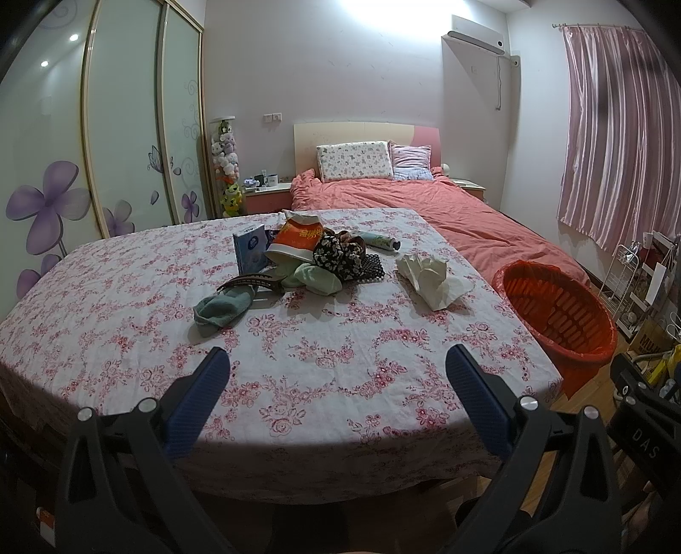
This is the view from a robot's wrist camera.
Operator: How much is the distance from the point at (402, 175) to the point at (336, 324)? Use feet. Roughly is fine. Use a full sentence.
Robot: The actual distance between the point at (402, 175) and the point at (336, 324) is close to 7 feet.
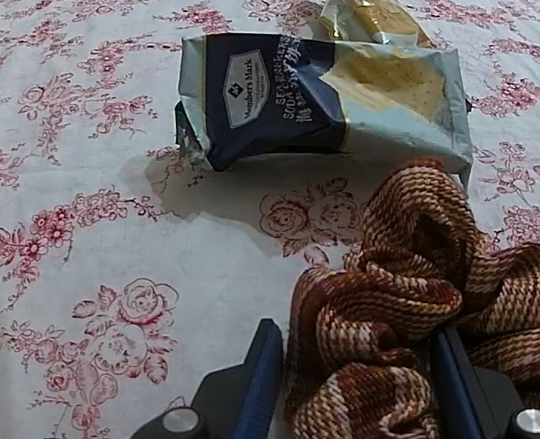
Operator: How much is the distance from the point at (225, 1) to the point at (150, 434)? Use feet. Roughly is fine. Use a full sentence.
Robot: The actual distance between the point at (225, 1) and the point at (150, 434) is close to 1 foot.
